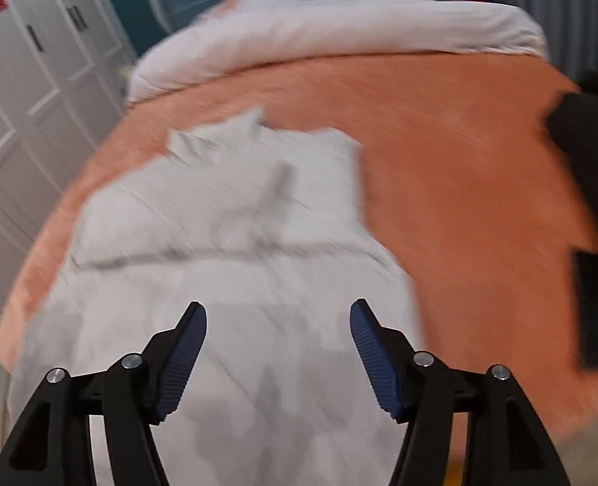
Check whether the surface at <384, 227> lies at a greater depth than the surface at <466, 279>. yes
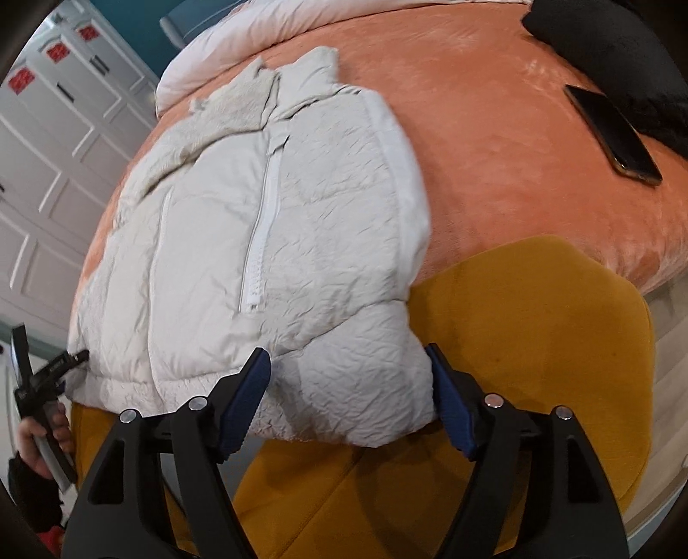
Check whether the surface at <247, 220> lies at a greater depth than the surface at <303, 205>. yes
